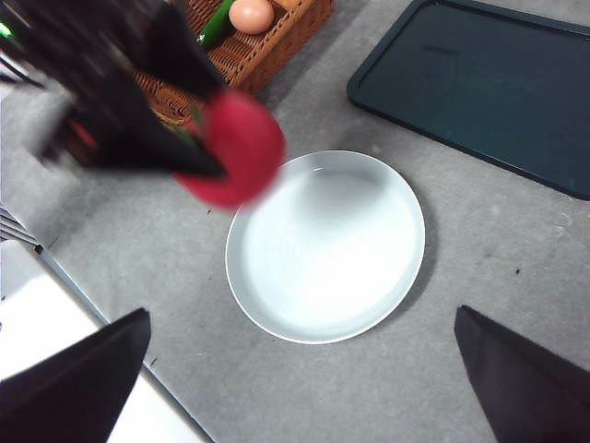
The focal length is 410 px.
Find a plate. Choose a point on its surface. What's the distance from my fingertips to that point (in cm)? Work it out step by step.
Where the fingertips would meet: pixel (305, 320), depth ≈ 12.3 cm
Plate: pixel (324, 254), depth ≈ 38.0 cm
Forward = object depth - fingertip depth = 38.0 - 12.3 = 25.7 cm
Right of the fingertips ≈ 2.0 cm
Down from the fingertips ≈ 0.2 cm
Total distance = √(forward² + right² + down²) = √(25.7² + 2.0² + 0.2²) = 25.8 cm
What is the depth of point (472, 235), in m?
0.348
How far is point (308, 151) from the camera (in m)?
0.438
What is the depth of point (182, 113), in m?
0.514
